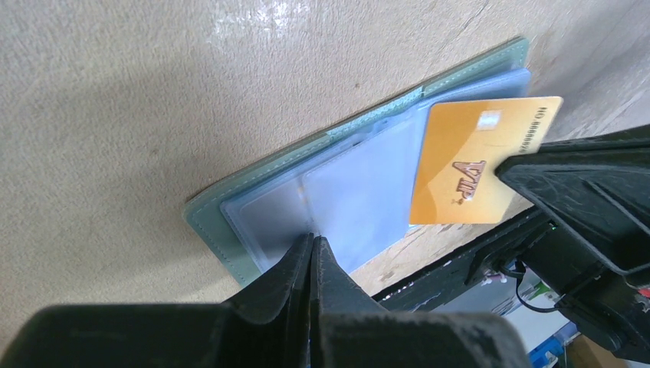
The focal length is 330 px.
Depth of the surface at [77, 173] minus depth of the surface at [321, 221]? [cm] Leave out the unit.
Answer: -6.3
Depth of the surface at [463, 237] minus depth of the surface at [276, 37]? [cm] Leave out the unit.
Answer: 20.8
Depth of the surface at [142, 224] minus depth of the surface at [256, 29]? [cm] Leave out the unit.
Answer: 2.3
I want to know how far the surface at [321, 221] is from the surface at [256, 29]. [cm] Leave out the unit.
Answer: 8.7
